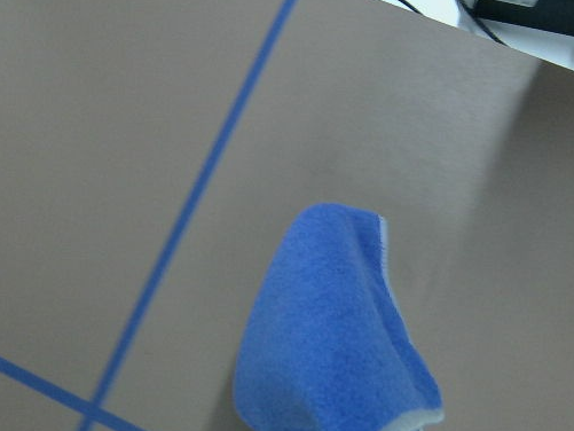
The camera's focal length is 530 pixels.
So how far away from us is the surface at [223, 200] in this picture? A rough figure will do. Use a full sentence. In camera coordinates, the surface at [223, 200] has a depth of 436 mm.
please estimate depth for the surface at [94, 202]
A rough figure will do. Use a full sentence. The distance from the camera to the surface at [94, 202] is 446 mm.
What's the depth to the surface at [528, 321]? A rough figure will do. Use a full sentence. From the lens, the surface at [528, 321] is about 397 mm away.
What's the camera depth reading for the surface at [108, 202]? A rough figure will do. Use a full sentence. The camera sees the surface at [108, 202] at a depth of 445 mm.
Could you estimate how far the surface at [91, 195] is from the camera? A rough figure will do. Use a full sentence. From the lens, the surface at [91, 195] is about 448 mm away.
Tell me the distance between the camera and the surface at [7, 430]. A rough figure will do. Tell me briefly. The depth of the surface at [7, 430] is 420 mm.
